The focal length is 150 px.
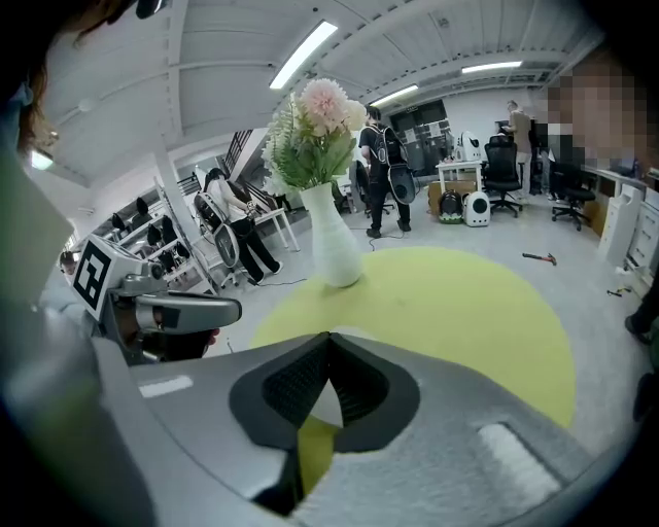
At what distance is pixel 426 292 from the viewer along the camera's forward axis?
232 millimetres

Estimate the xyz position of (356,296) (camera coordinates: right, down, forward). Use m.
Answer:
(0.049, 0.068, 0.282)

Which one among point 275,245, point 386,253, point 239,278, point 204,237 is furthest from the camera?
point 275,245

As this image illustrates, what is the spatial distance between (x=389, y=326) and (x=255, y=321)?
1.43 m

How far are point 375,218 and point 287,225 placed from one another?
4.411 feet

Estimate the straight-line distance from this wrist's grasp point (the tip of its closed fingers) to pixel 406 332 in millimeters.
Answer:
141

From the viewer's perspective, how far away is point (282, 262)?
223.9 cm

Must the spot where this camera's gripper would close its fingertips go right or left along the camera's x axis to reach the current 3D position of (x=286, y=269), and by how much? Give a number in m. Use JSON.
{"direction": "left", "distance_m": 0.590}

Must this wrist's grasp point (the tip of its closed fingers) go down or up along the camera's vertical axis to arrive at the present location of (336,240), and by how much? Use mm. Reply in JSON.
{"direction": "up", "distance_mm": 89}

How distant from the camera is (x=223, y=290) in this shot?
2.10 meters

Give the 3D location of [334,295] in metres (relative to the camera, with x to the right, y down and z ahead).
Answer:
(0.008, 0.071, 0.305)

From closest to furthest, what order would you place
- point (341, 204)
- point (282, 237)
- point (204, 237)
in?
point (204, 237), point (282, 237), point (341, 204)

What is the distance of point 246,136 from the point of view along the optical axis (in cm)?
389.0

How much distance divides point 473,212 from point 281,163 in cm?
213.3

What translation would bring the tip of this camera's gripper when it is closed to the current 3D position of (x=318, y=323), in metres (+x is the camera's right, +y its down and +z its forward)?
(-0.012, 0.054, 0.145)

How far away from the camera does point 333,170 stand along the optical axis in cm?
23.8

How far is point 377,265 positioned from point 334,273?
11.6cm

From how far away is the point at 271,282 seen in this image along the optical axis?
189.6cm

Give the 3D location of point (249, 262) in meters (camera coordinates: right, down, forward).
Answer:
(-0.996, 0.032, 1.809)

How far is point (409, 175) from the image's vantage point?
1633 mm

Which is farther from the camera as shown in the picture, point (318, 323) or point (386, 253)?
point (386, 253)

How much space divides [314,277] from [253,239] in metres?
1.68

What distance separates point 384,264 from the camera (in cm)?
34.6

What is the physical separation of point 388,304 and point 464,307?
0.384 ft

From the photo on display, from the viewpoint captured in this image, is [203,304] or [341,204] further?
[341,204]

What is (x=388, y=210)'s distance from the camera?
9.935 ft

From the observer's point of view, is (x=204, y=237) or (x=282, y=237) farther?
(x=282, y=237)
